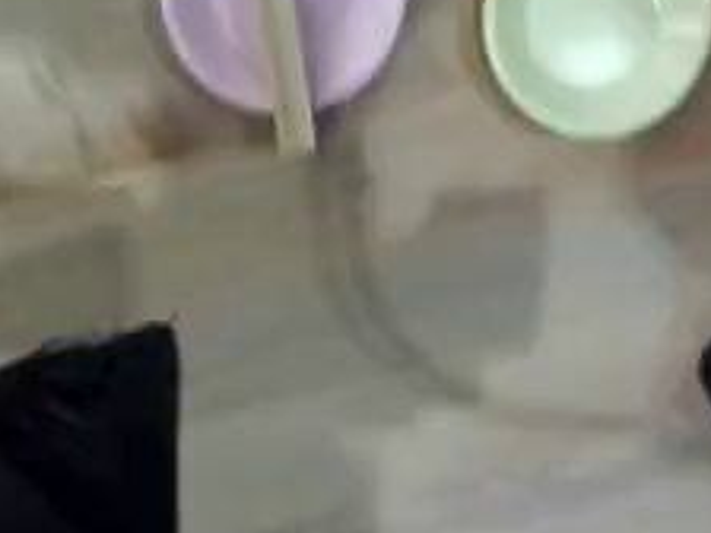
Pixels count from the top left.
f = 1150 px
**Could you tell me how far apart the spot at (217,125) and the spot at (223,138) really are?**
Approximately 0.5 cm

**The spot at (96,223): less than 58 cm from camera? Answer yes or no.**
Yes

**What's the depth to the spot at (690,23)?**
Approximately 40.9 cm

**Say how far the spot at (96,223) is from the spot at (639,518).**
Approximately 22.4 cm

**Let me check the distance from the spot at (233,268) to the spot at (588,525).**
Approximately 16.2 cm

